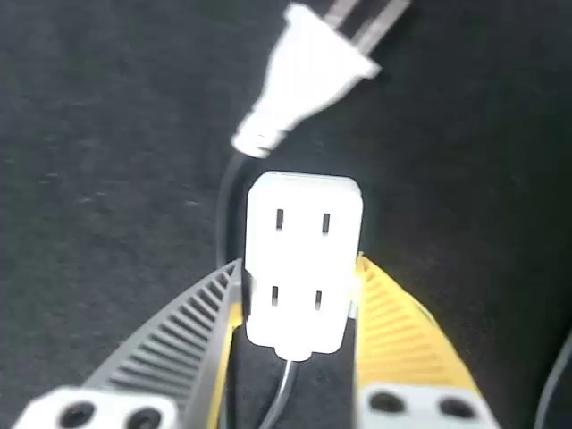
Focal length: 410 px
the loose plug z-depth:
10.0 cm.
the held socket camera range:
11.1 cm.
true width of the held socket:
3.0 cm.
